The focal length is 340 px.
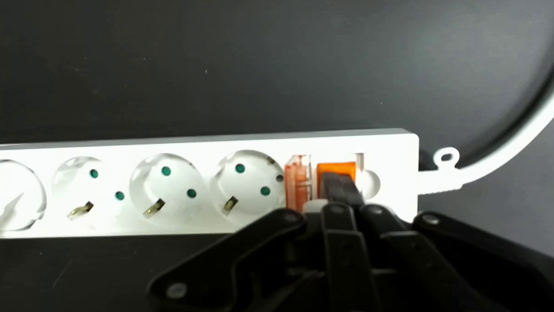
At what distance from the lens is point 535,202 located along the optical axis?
8.16 inches

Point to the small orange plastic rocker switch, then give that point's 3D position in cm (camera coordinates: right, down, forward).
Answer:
(337, 168), at (3.1, 0.6, 17.3)

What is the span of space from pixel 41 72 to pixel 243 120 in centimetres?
12.8

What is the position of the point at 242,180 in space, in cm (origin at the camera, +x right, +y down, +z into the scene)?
(-1.9, 1.3, 18.6)

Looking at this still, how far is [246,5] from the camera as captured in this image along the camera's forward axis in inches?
7.75

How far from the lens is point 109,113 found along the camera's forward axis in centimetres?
21.2

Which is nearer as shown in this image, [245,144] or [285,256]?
[285,256]

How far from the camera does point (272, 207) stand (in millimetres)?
187

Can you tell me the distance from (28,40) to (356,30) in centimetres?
19.8

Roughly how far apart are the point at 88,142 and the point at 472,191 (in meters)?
0.230

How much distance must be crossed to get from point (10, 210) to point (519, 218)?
0.300m

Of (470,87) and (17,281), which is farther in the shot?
(17,281)

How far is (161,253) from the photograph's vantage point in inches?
8.95

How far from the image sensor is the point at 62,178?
0.617 ft

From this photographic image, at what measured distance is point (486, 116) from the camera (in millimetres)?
200

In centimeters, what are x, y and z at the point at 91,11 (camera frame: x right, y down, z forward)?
(-11.0, -8.6, 20.2)

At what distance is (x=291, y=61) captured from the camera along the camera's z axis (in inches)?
7.89

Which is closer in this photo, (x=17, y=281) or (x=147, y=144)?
(x=147, y=144)
